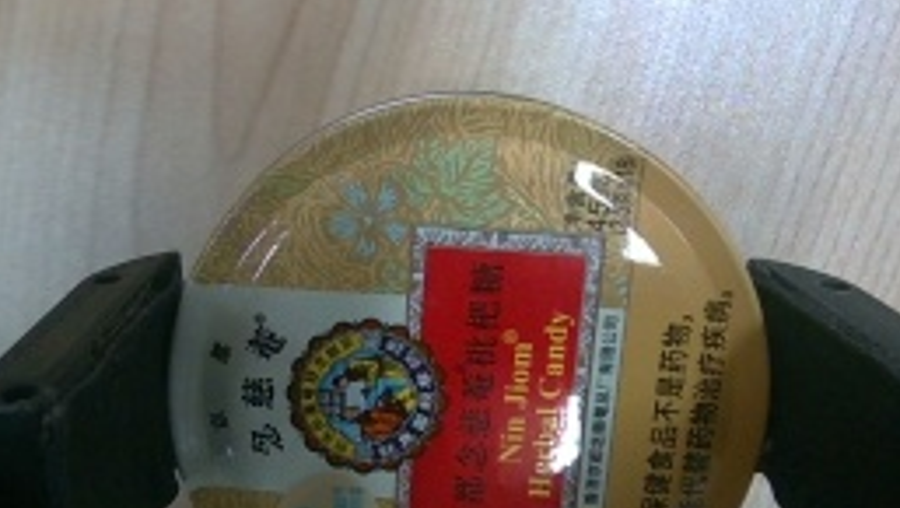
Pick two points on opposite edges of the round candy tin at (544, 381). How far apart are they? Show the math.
Physical span ~ 6.7 cm
Opposite edges: (173, 381), (765, 381)
Span in pixels = 765 - 173 = 592 px
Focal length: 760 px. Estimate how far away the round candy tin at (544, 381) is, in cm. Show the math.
Depth = focal length * physical span / span in pixels = 760 * 6.7 / 592 = 8.6 cm
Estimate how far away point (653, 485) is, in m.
0.09
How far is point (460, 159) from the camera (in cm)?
8.0
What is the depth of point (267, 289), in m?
0.08
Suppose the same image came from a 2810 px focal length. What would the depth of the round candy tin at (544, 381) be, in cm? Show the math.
Depth = focal length * physical span / span in pixels = 2810 * 6.7 / 592 = 31.8 cm
